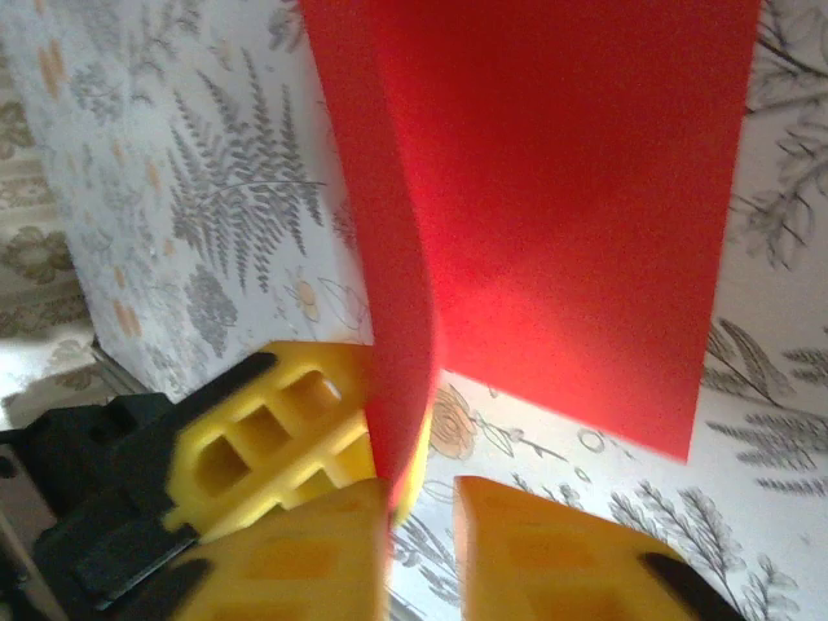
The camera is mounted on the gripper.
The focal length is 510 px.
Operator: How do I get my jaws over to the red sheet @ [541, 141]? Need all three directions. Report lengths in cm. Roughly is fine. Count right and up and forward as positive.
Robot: 3, 6, 5
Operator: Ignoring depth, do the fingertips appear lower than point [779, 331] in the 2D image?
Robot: yes
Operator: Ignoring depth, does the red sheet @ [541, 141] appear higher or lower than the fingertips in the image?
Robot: higher
